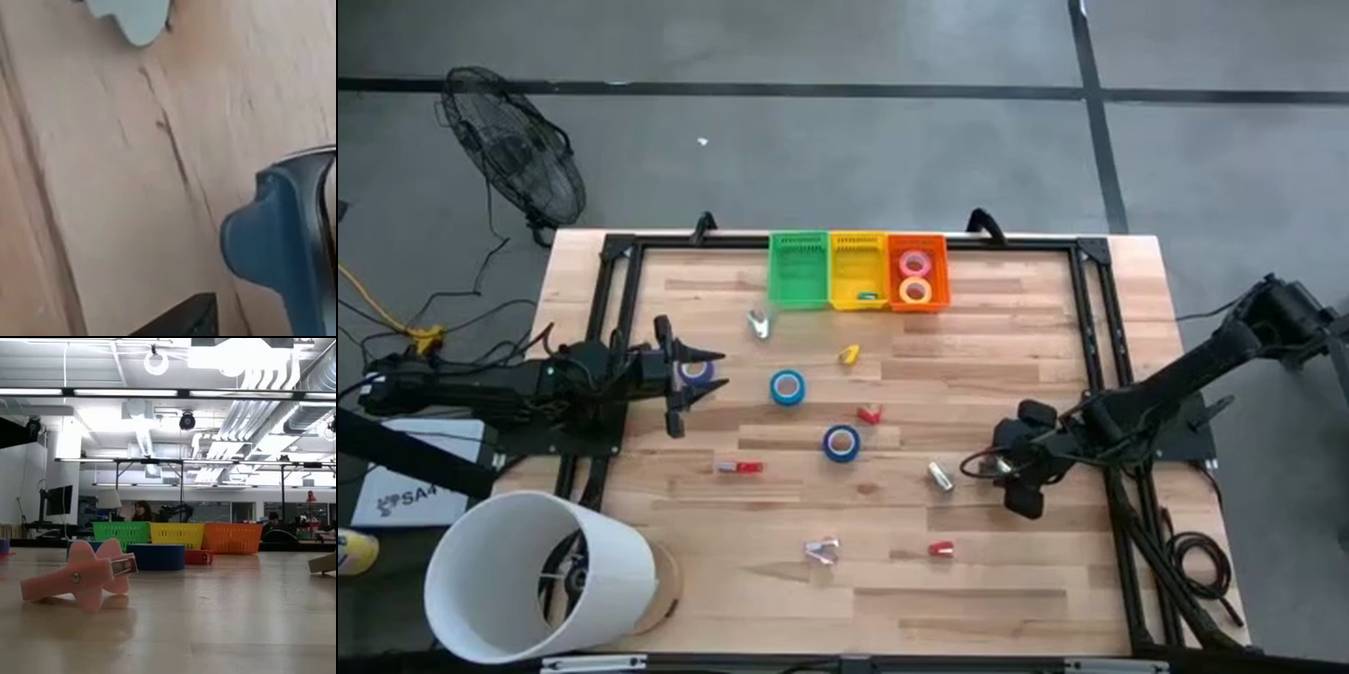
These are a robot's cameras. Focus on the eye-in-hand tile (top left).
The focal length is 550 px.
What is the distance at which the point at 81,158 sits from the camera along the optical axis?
0.134 m

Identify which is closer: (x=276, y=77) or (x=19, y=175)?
(x=276, y=77)

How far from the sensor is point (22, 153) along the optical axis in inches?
5.54

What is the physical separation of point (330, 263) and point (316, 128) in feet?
0.100

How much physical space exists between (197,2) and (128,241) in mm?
56

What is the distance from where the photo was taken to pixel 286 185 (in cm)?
8.5

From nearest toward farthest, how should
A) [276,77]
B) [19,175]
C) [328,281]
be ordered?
1. [328,281]
2. [276,77]
3. [19,175]

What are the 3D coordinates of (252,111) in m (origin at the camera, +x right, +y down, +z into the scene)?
(0.019, -0.012, 0.120)

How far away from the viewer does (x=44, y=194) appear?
137mm

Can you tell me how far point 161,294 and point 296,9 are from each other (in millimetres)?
69

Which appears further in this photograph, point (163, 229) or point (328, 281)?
point (163, 229)

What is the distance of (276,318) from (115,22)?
0.077 metres

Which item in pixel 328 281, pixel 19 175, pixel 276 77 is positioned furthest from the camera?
pixel 19 175

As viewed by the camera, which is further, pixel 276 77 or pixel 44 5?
pixel 44 5

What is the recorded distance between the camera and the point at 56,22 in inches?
5.63

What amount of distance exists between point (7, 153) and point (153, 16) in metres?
0.049

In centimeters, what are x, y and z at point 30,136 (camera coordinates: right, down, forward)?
(-3.1, -0.7, 14.1)

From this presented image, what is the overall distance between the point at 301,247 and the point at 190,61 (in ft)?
0.188

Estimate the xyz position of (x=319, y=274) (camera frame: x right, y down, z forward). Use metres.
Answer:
(0.026, 0.018, 0.091)

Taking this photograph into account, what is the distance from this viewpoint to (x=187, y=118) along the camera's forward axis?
126 mm

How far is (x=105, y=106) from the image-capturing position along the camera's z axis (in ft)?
0.440

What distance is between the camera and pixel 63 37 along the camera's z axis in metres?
0.142

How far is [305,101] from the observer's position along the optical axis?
4.56 inches
